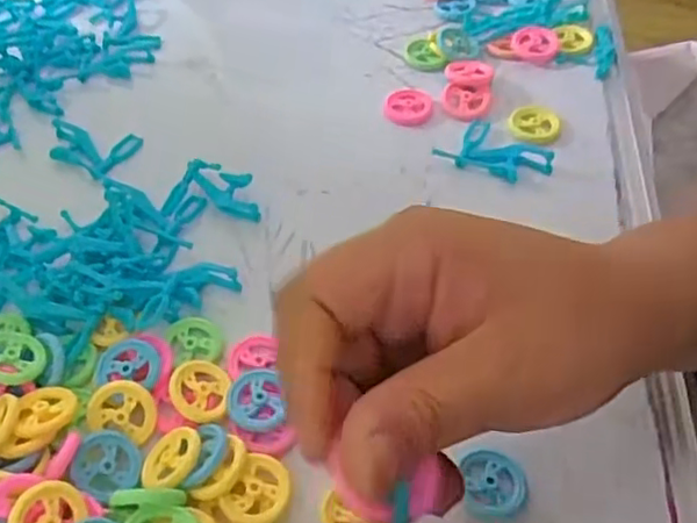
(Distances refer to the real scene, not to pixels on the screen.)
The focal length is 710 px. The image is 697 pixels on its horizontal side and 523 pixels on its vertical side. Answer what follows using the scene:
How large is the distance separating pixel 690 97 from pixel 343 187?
47.1 cm

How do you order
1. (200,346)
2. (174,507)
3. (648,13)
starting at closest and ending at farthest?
(174,507), (200,346), (648,13)

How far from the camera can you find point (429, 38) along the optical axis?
1.571 feet

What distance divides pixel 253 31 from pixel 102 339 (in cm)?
26.6

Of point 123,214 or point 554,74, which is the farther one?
point 554,74

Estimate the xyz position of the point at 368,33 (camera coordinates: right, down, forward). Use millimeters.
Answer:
(14, -162, 505)

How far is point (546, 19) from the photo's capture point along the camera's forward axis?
1.621ft

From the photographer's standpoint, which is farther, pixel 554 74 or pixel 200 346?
pixel 554 74

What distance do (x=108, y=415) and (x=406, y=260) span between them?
17.6 cm

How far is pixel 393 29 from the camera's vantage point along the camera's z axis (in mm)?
505

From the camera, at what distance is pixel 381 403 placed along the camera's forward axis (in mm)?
180

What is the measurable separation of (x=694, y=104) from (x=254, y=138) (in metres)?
0.462

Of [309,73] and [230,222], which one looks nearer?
[230,222]

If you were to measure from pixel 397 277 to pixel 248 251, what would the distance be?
0.193 m

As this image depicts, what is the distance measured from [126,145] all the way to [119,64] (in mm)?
84

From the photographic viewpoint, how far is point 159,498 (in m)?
0.275

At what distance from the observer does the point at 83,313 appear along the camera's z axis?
0.334 m

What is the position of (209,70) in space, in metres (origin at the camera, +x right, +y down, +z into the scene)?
(-0.096, -0.132, 0.485)

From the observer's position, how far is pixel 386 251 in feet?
0.648

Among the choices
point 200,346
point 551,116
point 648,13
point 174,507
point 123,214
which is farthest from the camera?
point 648,13

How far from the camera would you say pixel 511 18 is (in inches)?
19.45

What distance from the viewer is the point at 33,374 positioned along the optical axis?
0.308 metres

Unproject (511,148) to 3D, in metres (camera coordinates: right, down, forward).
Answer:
(0.093, -0.065, 0.416)
